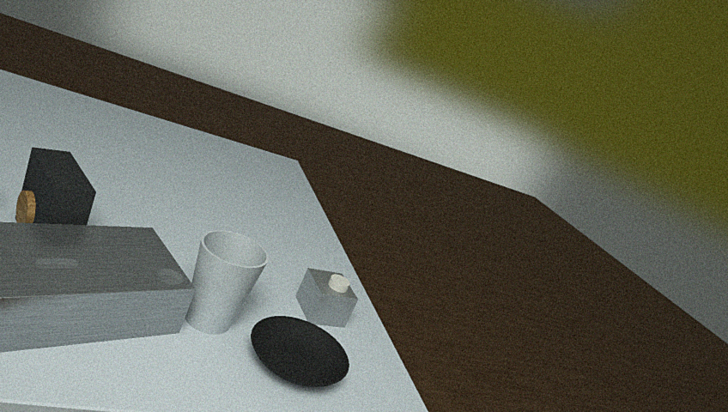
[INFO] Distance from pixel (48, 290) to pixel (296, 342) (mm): 304
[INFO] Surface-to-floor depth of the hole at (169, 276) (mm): 9
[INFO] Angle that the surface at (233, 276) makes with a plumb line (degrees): 7
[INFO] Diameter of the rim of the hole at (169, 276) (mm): 31
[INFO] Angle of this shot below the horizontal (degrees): 18
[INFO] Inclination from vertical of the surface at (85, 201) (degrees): 0
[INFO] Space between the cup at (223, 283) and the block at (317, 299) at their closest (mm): 112
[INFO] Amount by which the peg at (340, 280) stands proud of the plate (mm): 11
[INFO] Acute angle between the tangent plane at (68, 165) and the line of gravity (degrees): 90
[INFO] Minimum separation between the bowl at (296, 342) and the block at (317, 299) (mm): 34
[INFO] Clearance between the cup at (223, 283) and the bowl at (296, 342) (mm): 25
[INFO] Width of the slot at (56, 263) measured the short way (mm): 17
